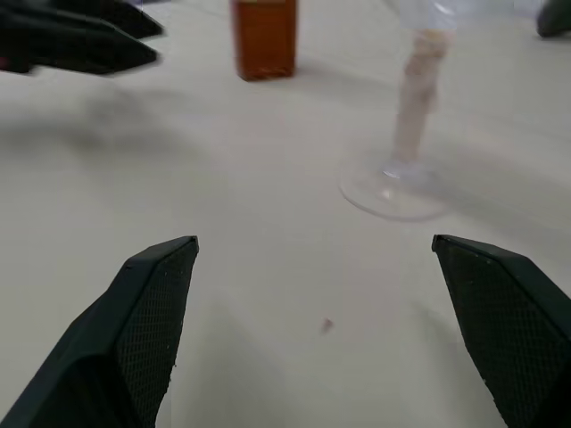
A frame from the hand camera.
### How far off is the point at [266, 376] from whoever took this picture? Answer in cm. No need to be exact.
Depth: 11cm.

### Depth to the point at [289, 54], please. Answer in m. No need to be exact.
About 0.32m.

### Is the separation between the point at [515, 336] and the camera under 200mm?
yes

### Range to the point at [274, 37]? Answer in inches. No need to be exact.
About 12in from the camera.

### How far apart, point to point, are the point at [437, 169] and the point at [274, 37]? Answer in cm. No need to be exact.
roughly 19cm

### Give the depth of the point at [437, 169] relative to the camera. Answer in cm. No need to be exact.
It's about 21cm away.

